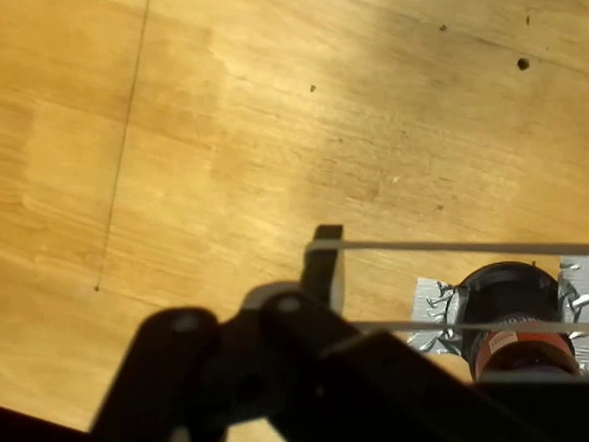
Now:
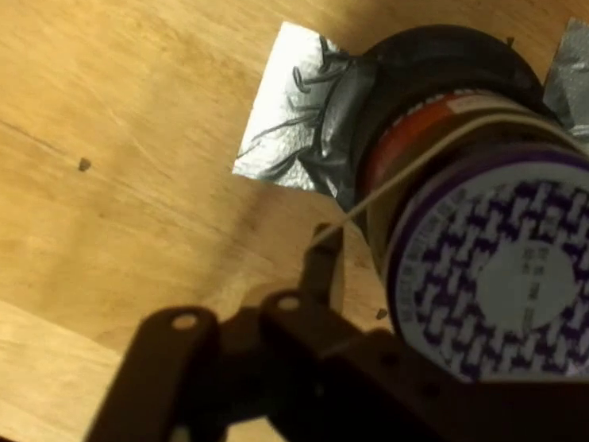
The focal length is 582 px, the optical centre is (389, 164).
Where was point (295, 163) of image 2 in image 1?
[436, 341]
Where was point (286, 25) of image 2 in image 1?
[419, 279]
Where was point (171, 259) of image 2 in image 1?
hidden
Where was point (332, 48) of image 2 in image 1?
[443, 285]
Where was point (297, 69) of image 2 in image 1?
[428, 299]
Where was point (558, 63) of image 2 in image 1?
[562, 268]
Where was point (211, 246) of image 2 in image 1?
hidden
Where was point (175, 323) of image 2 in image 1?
on the gripper
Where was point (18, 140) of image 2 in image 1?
hidden
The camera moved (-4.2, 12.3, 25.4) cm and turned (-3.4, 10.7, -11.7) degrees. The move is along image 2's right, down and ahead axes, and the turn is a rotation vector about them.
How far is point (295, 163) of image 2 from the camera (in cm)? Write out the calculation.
Same point in image 1: (436, 341)
Lens distortion: small
Corrected for the turn = (436, 341) rotated by (3.4, -10.7, 11.7) degrees = (295, 300)
Parallax in y = 300 - 163 = 137 px
Pixels from centre = 300 - 164 = 136 px
Depth = (focal length * move down - pixels from centre * move ahead) / parallax = (582 * 12.3 - 136 * 25.4) / 137 = (7158.6 - 3454.4) / 137 = 3704.2 / 137 = 27.0 cm
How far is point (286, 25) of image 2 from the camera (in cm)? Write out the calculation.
Same point in image 1: (419, 279)
Lens distortion: small
Corrected for the turn = (419, 279) rotated by (3.4, -10.7, 11.7) degrees = (290, 237)
Parallax in y = 237 - 25 = 212 px
Pixels from centre = 237 - 164 = 73 px
Depth = (focal length * move down - pixels from centre * move ahead) / parallax = (582 * 12.3 - 73 * 25.4) / 212 = (7158.6 - 1854.2) / 212 = 5304.4 / 212 = 25.0 cm
